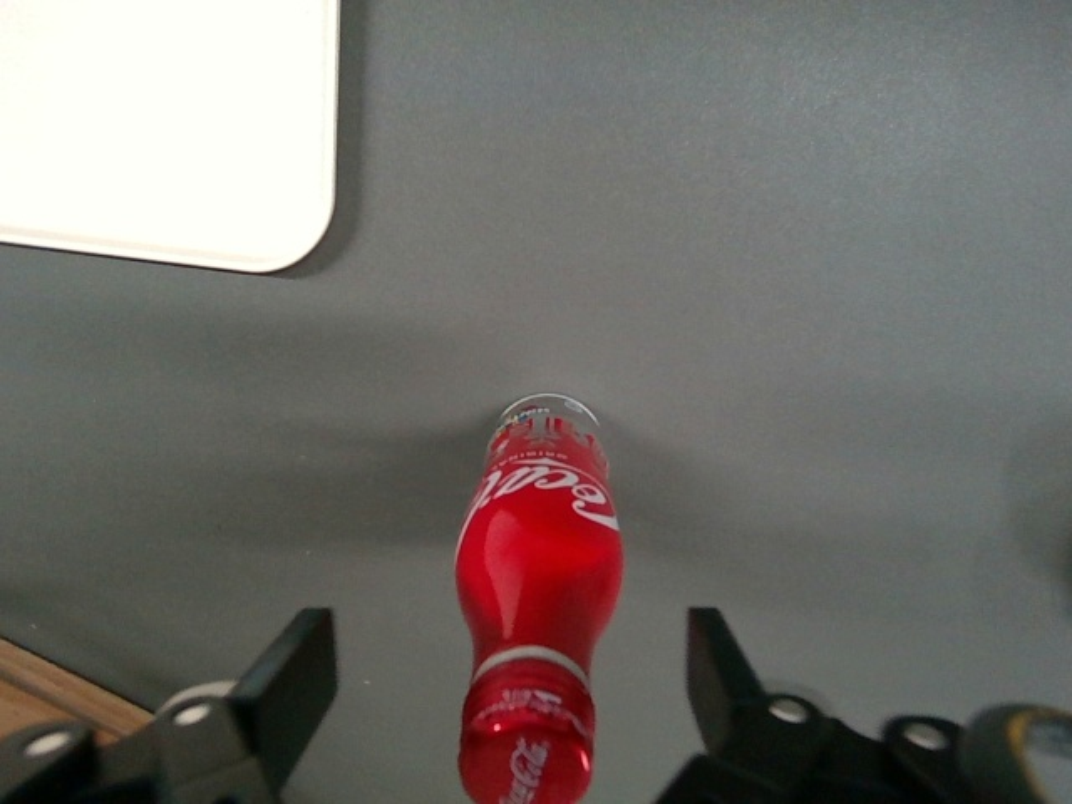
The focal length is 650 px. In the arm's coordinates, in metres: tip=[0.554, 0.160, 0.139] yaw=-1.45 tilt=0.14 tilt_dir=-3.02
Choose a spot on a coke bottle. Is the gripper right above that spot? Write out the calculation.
Coke bottle: pixel (536, 597)
Going straight down, the gripper lands at: (503, 624)
Gap right in the image: about 0.008 m
Gap up in the image: about 0.004 m
Image right, in the arm's axes = (cos(yaw), sin(yaw)) = (cos(-1.45), sin(-1.45)) = (0.121, -0.993)
Image up, in the arm's axes = (-sin(yaw), cos(yaw)) = (0.993, 0.121)
Move = gap right * image right + gap up * image up = 0.008 * (0.121, -0.993) + 0.004 * (0.993, 0.121) = (0.005, -0.007) m
Target = tip + move = (0.554, 0.160) + (0.005, -0.007) = (0.559, 0.153) m
Length of the move = sqrt(0.005^2 + (-0.007)^2) = 0.009 m
Lined up (within 0.02 m)? 0.009 < 0.02, so yes
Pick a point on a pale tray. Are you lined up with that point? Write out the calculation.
Pale tray: pixel (186, 136)
Going straight down, the gripper lands at: (503, 624)
Gap right in the image: about -0.132 m
Gap up in the image: about 0.131 m
Image right, in the arm's axes = (cos(yaw), sin(yaw)) = (cos(-1.45), sin(-1.45)) = (0.121, -0.993)
Image up, in the arm's axes = (-sin(yaw), cos(yaw)) = (0.993, 0.121)
Move = gap right * image right + gap up * image up = -0.132 * (0.121, -0.993) + 0.131 * (0.993, 0.121) = (0.114, 0.147) m
Target = tip + move = (0.554, 0.160) + (0.114, 0.147) = (0.668, 0.307) m
Length of the move = sqrt(0.114^2 + 0.147^2) = 0.186 m
Lined up (within 0.02 m)? 0.186 >= 0.02, so no
